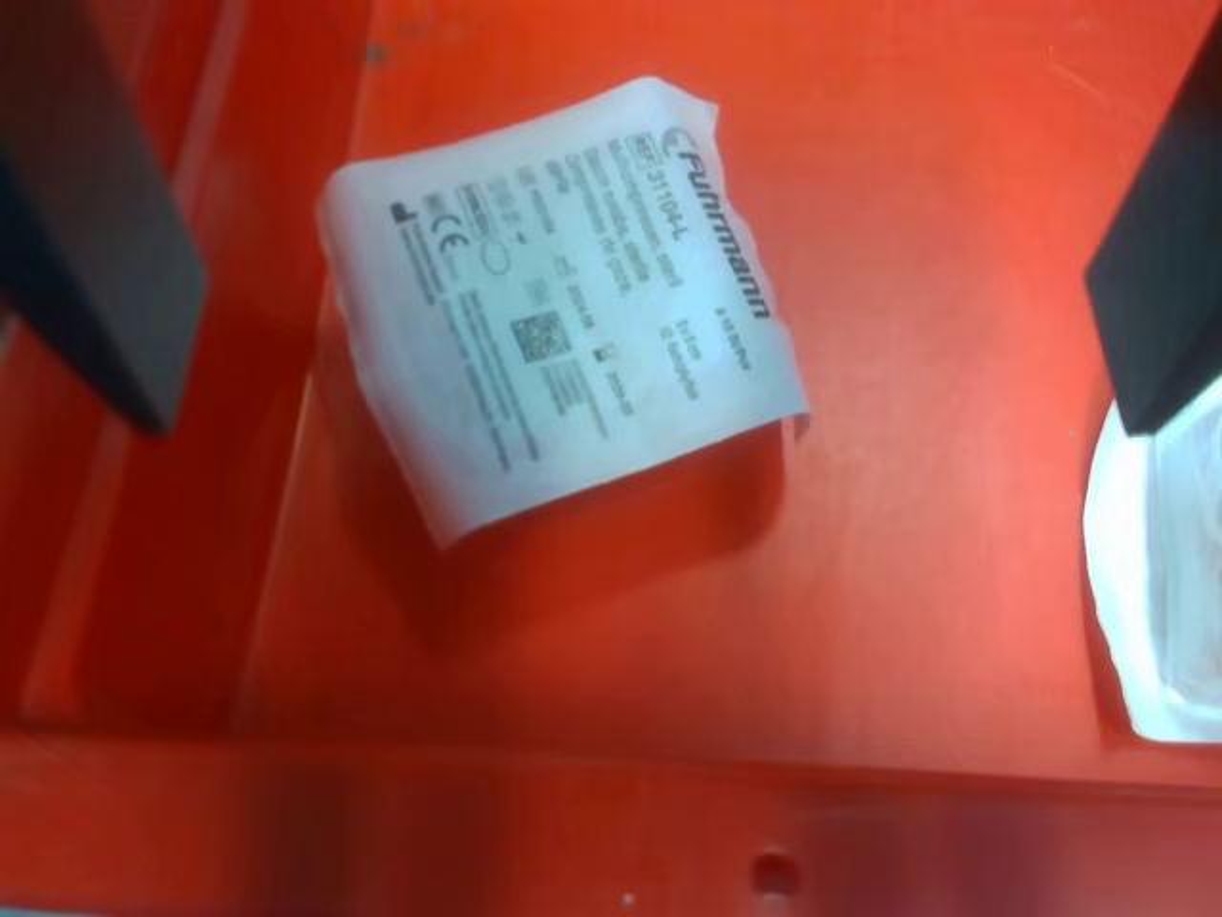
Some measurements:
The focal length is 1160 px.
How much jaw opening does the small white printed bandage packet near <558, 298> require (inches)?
around 2.9 inches
